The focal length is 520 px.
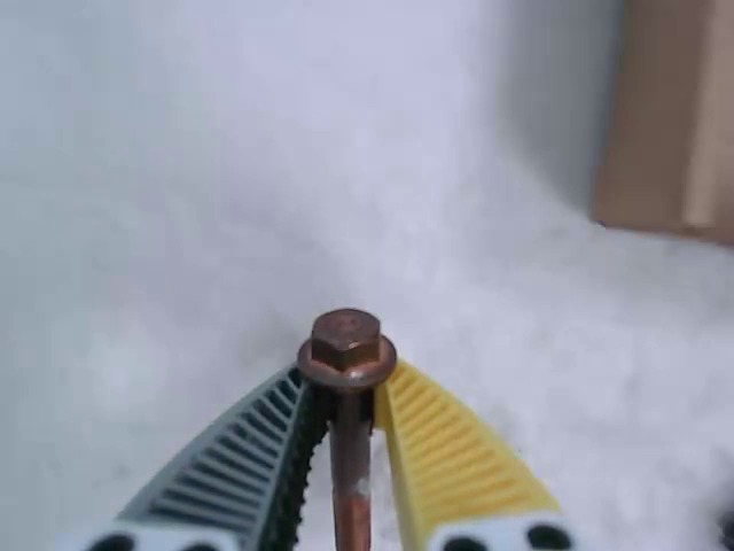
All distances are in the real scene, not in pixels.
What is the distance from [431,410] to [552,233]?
80 millimetres

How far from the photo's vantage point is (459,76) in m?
0.15

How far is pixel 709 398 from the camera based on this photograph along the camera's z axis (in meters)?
0.16

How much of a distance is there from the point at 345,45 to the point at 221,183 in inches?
2.14

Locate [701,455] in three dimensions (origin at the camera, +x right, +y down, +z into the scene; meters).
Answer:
(0.107, 0.057, 0.166)

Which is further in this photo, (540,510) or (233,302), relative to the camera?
(233,302)

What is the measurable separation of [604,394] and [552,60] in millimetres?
103

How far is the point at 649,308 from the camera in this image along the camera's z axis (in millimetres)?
161

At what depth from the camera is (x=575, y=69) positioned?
0.15 metres

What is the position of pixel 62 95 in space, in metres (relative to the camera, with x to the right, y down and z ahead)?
(-0.090, -0.053, 0.153)

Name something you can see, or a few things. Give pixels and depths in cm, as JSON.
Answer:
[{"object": "copper bolt", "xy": [346, 346], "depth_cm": 10.8}]

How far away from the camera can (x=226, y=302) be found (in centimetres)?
15.9

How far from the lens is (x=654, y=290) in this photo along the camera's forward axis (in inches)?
6.32

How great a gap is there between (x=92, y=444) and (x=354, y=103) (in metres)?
0.13

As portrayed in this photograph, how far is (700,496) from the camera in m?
0.17

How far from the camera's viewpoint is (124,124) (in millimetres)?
154

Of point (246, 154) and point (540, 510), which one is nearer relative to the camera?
point (540, 510)
